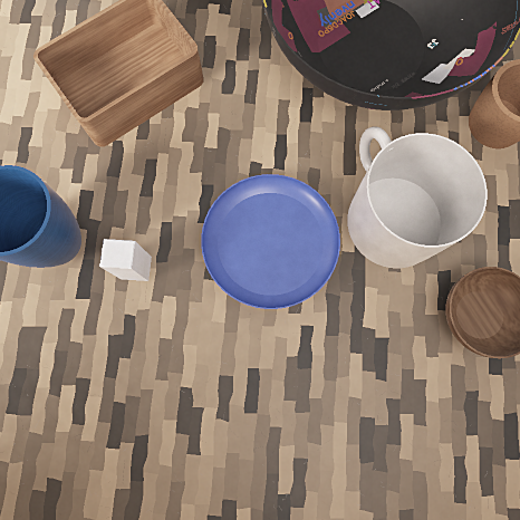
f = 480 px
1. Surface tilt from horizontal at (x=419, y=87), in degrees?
About 42 deg.
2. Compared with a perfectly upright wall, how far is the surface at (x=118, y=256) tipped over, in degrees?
About 90 deg.
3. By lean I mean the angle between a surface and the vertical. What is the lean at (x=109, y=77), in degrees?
About 90 deg.
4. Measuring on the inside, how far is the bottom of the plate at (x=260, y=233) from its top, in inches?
About 0.5 inches.
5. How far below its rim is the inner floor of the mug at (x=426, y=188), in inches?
About 3.6 inches.
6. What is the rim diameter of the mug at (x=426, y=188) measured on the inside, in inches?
About 3.7 inches.
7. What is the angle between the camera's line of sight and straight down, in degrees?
About 12 deg.
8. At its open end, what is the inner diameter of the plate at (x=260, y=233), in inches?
About 5.1 inches.
